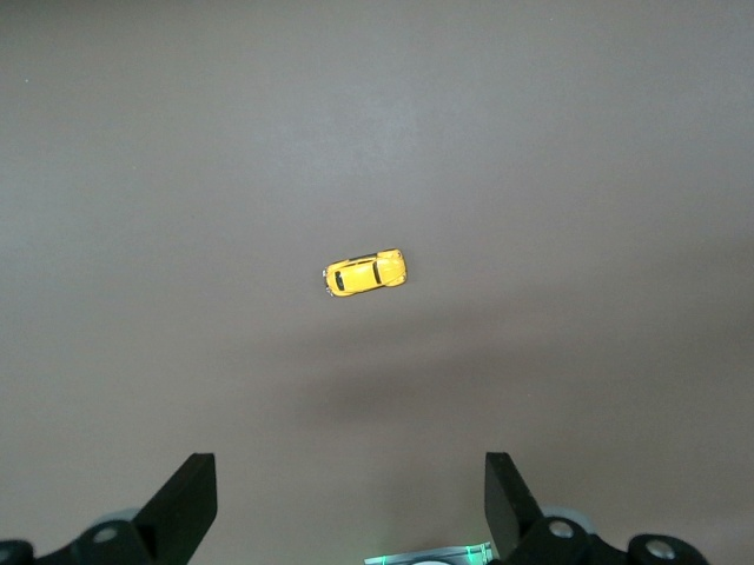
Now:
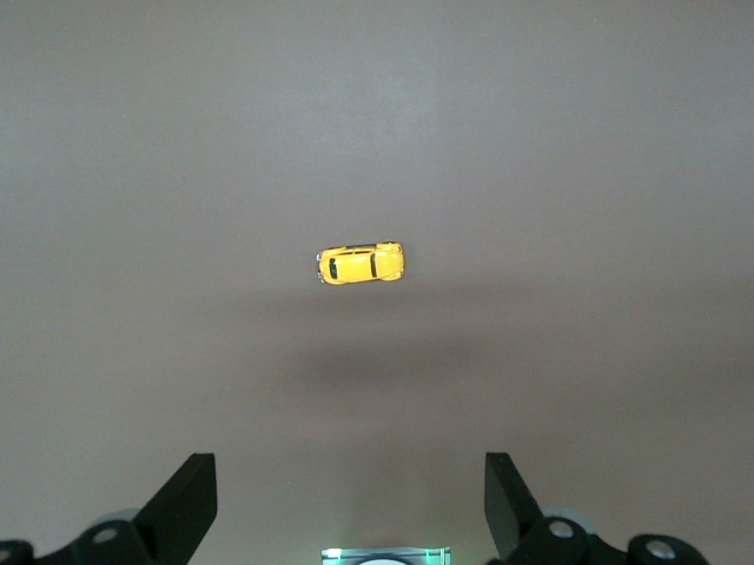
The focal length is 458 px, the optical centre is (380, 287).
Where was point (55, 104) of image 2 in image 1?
[71, 165]
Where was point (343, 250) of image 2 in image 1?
[346, 262]
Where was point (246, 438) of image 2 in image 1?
[278, 456]
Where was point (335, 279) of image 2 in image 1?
[342, 291]
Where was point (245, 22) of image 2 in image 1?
[232, 68]
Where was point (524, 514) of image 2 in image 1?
on the gripper
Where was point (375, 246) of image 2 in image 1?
[376, 255]
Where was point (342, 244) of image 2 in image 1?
[345, 257]
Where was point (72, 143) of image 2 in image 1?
[89, 198]
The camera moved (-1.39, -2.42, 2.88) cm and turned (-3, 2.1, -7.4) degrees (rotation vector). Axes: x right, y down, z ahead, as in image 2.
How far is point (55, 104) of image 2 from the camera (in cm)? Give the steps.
Match in image 1: (71, 165)
Lens distortion: small
Without the rotation = (71, 165) rotated by (3, -2.1, 7.4) degrees = (61, 94)
Parallax in y = 94 - 104 = -10 px
Pixels from centre = 94 - 287 = -193 px
Depth = (focal length × move down - pixels from centre × move ahead) / parallax = (458 × (-2.42) - (-193) × 2.88) / (-10) = (-1108.36 - (-555.84)) / (-10) = -552.52 / (-10) = 55.3 cm
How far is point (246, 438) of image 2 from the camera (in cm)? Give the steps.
Match in image 1: (278, 456)
Lens distortion: small
Without the rotation = (278, 456) rotated by (3, -2.1, 7.4) degrees = (243, 415)
Parallax in y = 415 - 438 = -23 px
Pixels from centre = 415 - 287 = 128 px
Depth = (focal length × move down - pixels from centre × move ahead) / parallax = (458 × (-2.42) - 128 × 2.88) / (-23) = (-1108.36 - 368.64) / (-23) = -1477 / (-23) = 64.2 cm
